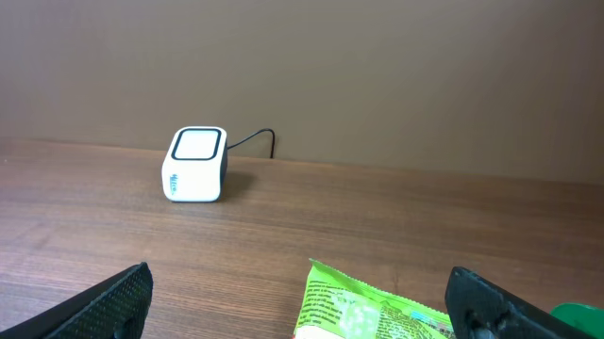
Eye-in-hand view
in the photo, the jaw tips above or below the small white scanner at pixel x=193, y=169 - Below.
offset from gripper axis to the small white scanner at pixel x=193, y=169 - Left 16.2 centimeters and down 12.2 centimeters.
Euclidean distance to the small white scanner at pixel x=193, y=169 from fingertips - 40.4 centimeters.
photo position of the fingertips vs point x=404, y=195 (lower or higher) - Lower.
